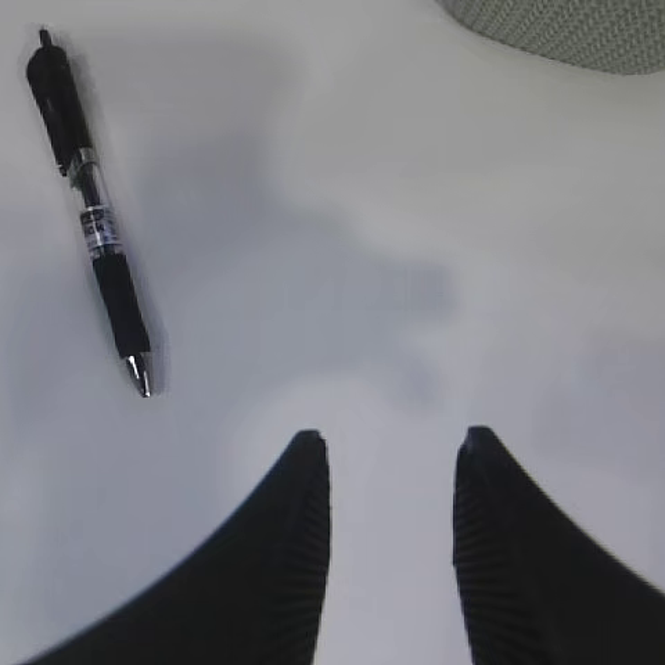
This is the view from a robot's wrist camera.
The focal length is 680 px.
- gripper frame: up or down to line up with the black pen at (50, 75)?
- Shift up.
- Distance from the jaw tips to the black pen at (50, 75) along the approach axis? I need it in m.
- 0.176 meters in the pointing direction.
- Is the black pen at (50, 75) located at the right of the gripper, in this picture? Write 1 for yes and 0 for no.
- 0
